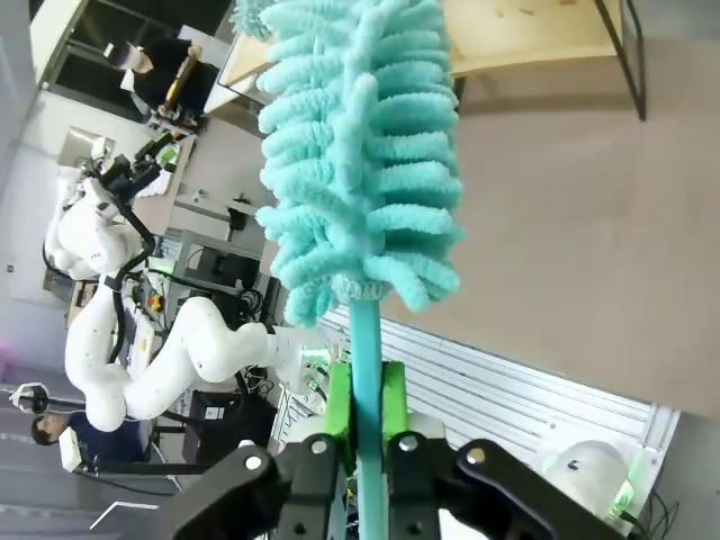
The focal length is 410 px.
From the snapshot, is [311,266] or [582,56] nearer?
[311,266]

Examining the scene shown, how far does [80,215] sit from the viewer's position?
70.3cm

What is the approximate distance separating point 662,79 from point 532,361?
1.700 feet

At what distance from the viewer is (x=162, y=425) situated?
2.824 metres

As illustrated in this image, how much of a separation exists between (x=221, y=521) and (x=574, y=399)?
0.706m

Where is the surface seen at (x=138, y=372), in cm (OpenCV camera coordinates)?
(-136.2, 58.1, 221.1)

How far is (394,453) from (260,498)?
0.036 metres

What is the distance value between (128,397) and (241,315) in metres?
1.746

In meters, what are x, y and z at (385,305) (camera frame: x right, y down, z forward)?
(0.050, 0.055, 0.822)

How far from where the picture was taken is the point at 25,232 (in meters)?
4.409

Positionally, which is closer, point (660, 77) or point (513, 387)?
point (660, 77)

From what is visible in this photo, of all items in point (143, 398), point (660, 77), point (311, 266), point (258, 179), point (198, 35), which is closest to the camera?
point (311, 266)

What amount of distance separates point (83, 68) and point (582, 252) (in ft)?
21.749

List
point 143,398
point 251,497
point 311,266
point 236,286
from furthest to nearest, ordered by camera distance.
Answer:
point 236,286
point 143,398
point 311,266
point 251,497

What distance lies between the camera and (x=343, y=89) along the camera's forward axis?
0.106 m

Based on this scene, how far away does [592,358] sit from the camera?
51.8 cm

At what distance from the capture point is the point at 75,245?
71.8 centimetres

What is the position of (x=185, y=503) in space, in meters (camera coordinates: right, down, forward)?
(-0.041, 0.053, 0.080)

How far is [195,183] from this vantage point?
446.1cm

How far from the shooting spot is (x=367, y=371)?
0.408ft

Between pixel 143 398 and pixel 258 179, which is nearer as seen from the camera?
pixel 143 398

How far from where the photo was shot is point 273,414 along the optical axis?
2.462 m

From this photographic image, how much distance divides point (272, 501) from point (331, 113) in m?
0.106
